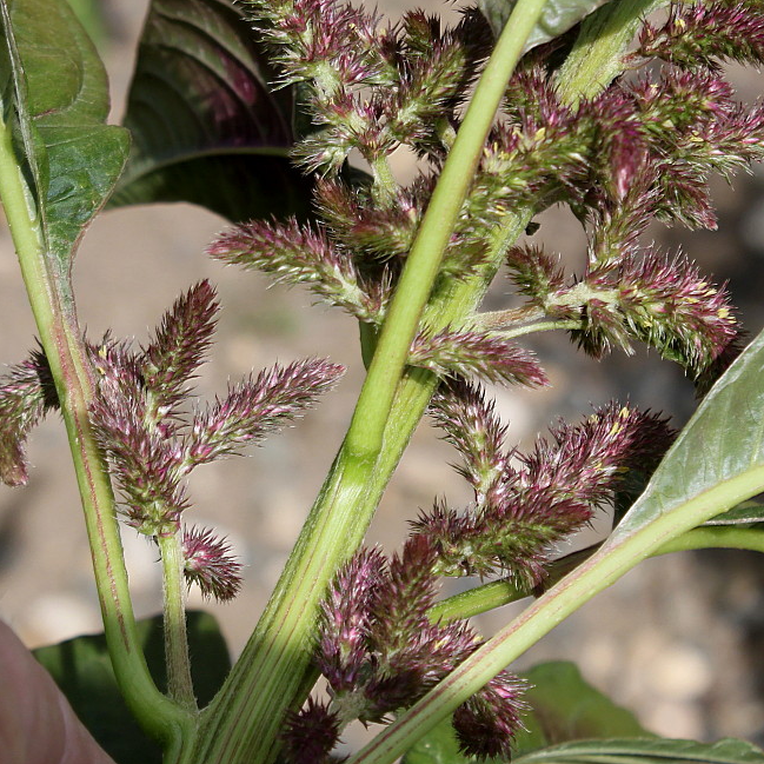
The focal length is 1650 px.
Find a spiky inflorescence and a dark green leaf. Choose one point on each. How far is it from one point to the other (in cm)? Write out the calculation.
Spiky inflorescence: at (186, 431), depth ≈ 25.1 cm
Dark green leaf: at (59, 95), depth ≈ 26.2 cm
Gap across the image ≈ 5.7 cm
Depth gap = 26.2 - 25.1 = 1.1 cm
Total distance = √(gap across the image² + depth gap²) = √(5.7² + 1.1²) = 5.8 cm
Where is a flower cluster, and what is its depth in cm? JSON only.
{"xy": [509, 184], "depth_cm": 22.4}
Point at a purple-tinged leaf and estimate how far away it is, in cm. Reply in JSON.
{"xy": [207, 108], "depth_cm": 30.4}
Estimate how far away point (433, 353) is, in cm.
22.6
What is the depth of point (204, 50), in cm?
29.9
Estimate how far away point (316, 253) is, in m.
0.228
